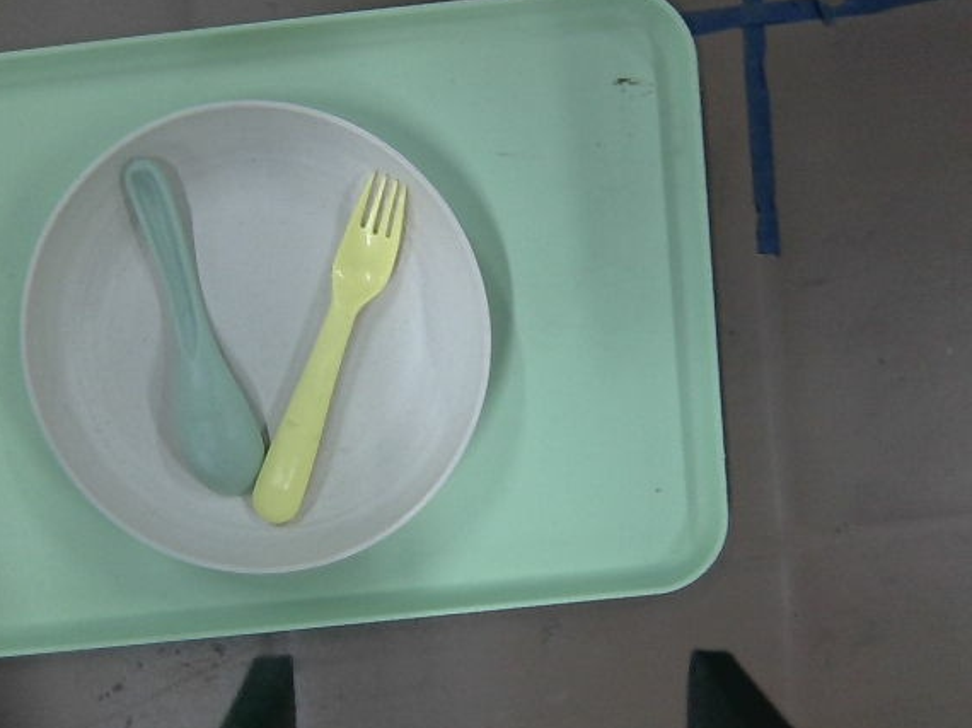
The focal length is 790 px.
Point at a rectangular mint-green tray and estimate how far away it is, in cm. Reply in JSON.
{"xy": [546, 108], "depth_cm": 34.7}
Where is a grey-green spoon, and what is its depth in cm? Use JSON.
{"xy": [215, 428], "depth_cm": 34.9}
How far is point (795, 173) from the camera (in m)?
0.35
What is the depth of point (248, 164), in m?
0.34
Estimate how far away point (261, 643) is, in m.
0.37
